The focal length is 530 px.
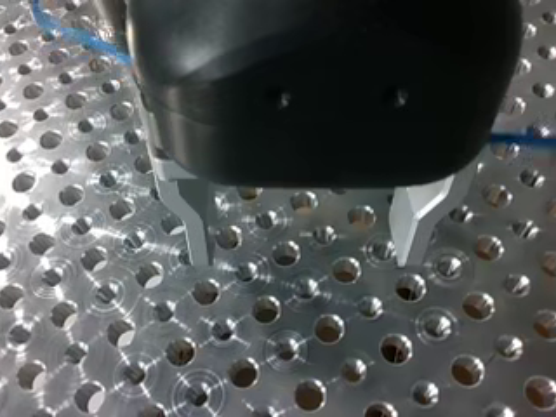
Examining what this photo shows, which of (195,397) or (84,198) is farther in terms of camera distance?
(84,198)

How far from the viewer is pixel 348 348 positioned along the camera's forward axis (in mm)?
154

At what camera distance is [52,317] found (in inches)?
6.48

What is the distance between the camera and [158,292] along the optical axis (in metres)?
0.167

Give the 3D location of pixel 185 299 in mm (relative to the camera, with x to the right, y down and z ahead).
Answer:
(-29, 29, 165)

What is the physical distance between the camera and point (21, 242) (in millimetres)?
179

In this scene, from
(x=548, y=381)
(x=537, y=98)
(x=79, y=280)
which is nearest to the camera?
(x=548, y=381)

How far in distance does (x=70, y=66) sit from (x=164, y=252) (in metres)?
0.100

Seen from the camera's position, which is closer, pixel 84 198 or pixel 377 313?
pixel 377 313

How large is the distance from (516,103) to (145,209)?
0.458 ft

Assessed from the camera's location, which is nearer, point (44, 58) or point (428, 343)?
point (428, 343)

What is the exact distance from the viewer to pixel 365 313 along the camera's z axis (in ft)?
0.530

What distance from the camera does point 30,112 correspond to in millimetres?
209

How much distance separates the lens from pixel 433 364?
150 mm

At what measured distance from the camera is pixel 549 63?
0.204 m

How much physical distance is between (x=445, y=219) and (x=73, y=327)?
0.123 meters

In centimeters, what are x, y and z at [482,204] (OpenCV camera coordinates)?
(6.7, -0.1, 17.5)

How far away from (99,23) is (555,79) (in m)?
0.185

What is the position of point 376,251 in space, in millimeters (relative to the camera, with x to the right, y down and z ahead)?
(32, 14, 170)

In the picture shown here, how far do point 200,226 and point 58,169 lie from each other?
7.5 cm

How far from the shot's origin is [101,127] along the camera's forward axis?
7.97 inches

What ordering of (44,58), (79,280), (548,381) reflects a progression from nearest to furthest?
(548,381)
(79,280)
(44,58)

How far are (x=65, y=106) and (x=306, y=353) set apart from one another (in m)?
0.136
